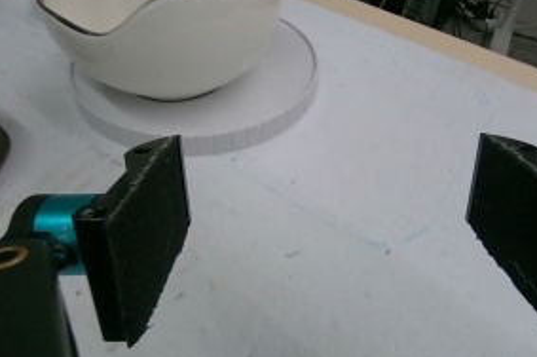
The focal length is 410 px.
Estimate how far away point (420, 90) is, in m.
0.302
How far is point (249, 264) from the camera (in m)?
0.197
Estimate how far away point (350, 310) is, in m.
0.186
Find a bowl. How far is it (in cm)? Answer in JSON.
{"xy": [164, 21], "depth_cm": 18.9}
